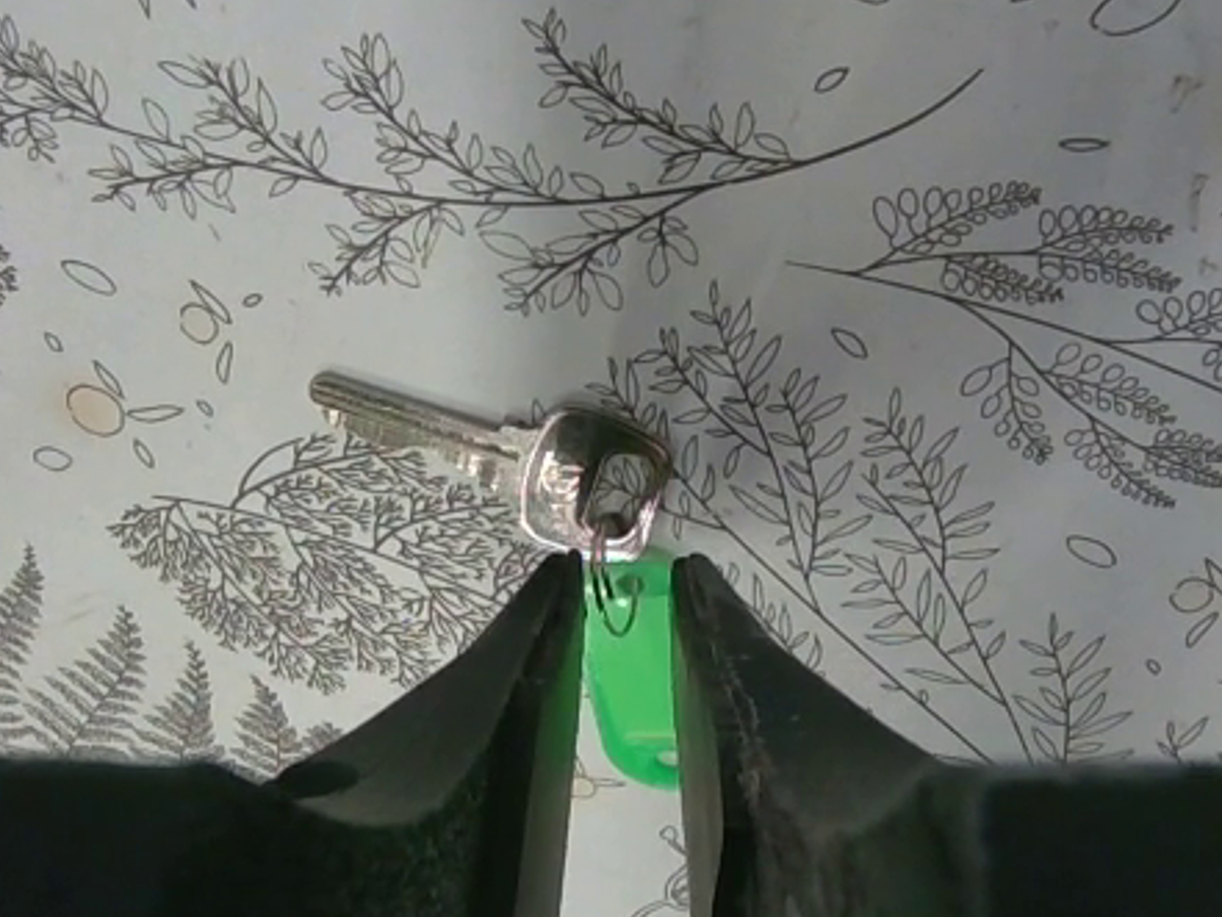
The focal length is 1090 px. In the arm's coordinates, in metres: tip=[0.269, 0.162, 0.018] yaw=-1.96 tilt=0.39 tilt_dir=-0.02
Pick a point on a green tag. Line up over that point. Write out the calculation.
Green tag: at (627, 630)
Going straight down, the gripper lands at: (641, 523)
Gap right in the picture ≈ -0.001 m
Gap up in the picture ≈ -0.020 m
Picture right, in the arm's axes = (cos(yaw), sin(yaw)) = (cos(-1.96), sin(-1.96)) = (-0.379, -0.925)
Picture up, in the arm's axes = (-sin(yaw), cos(yaw)) = (0.925, -0.379)
Move = gap right × picture right + gap up × picture up = -0.001 × (-0.379, -0.925) + (-0.020) × (0.925, -0.379) = (-0.018, 0.009) m
Target = tip + move = (0.269, 0.162) + (-0.018, 0.009) = (0.251, 0.171) m
Length of the move = √((-0.018)² + 0.009²) = 0.02012 m
Lined up to begin with (within 0.02 m)? 0.02012 ≥ 0.02, so no
